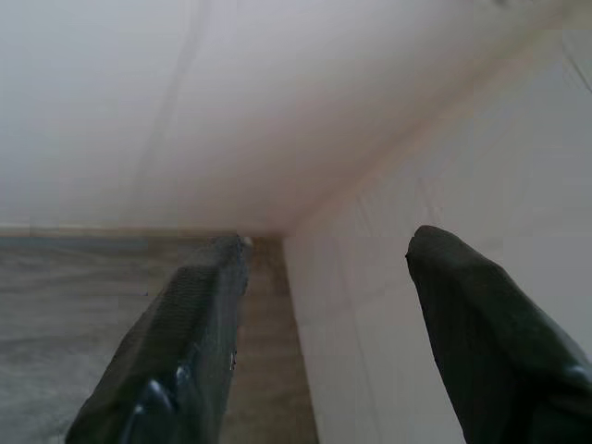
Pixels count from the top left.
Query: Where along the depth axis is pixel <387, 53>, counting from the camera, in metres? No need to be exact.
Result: 0.43 m
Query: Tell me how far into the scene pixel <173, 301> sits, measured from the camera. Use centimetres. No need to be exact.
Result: 6 cm
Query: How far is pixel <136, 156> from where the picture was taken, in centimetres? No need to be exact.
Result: 52 cm
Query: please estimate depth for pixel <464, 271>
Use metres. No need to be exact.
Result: 0.07 m
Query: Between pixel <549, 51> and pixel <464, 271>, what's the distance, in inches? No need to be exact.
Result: 20 in
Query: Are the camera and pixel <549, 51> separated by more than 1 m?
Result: no
